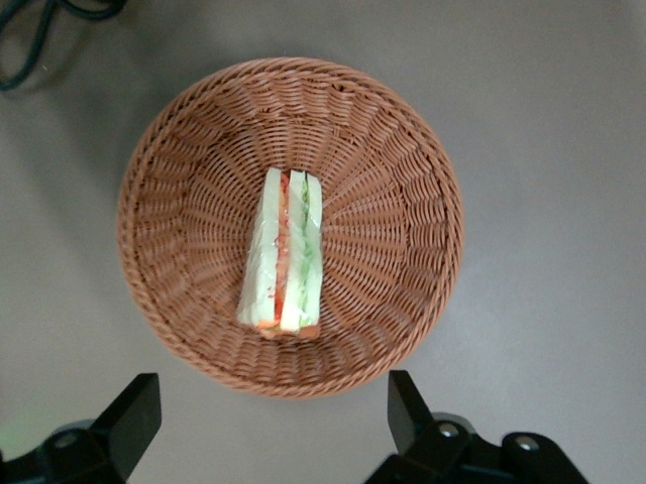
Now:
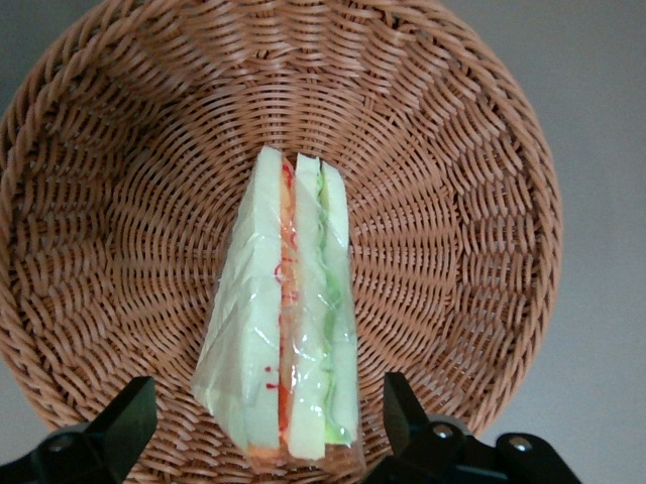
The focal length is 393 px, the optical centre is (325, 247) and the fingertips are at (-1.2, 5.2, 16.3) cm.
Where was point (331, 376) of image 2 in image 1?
[304, 294]
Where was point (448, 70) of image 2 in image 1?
[378, 111]
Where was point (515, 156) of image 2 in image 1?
[426, 162]
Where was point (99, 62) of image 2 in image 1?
[173, 131]
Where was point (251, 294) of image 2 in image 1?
[261, 254]
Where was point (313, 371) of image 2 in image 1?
[294, 291]
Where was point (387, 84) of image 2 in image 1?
[346, 120]
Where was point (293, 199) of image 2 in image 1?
[287, 199]
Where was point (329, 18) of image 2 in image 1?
[302, 88]
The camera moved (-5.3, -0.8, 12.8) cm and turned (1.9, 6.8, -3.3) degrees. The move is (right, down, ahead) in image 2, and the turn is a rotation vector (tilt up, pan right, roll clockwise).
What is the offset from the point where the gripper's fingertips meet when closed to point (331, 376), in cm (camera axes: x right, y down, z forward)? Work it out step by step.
In image 1: (304, 294)
Lens distortion: small
Without the rotation = (304, 294) rotated by (-1.9, -6.8, 3.3) degrees = (253, 305)
Shift in x = 253 - 331 = -78 px
Pixels from centre = 253 - 325 = -72 px
Depth = (focal length × move right - pixels from centre × move ahead) / shift = (393 × (-5.3) - (-72) × 12.8) / (-78) = (-2082.9 - (-921.6)) / (-78) = -1161.3 / (-78) = 14.9 cm
Right of the camera = (x - centre x) × depth / focal length = (331 - 325) × 14.9 / 393 = 0.2 cm
Down from the camera = (y - centre y) × depth / focal length = (376 - 247) × 14.9 / 393 = 4.9 cm
Offset = (right, down, depth) - fingertips = (0.2, 4.9, 14.9) - (-1.2, 5.2, 16.3) = (1.4, -0.3, -1.4) cm
If I closed now, would that point be between the fingertips? yes
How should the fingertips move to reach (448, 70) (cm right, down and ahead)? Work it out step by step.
In image 1: (378, 111)
Lens distortion: small
Without the rotation = (378, 111) rotated by (-1.9, -6.8, 3.3) degrees = (338, 129)
Shift in x = 338 - 448 = -110 px
Pixels from centre = 338 - 325 = 13 px
Depth = (focal length × move right - pixels from centre × move ahead) / shift = (393 × (-5.3) - 13 × 12.8) / (-110) = (-2082.9 - 166.4) / (-110) = -2249.3 / (-110) = 20.4 cm
Right of the camera = (x - centre x) × depth / focal length = (448 - 325) × 20.4 / 393 = 6.4 cm
Down from the camera = (y - centre y) × depth / focal length = (70 - 247) × 20.4 / 393 = -9.2 cm
Offset = (right, down, depth) - fingertips = (6.4, -9.2, 20.4) - (-1.2, 5.2, 16.3) = (7.6, -14.4, 4.1) cm
If I closed now, would that point be between the fingertips? no
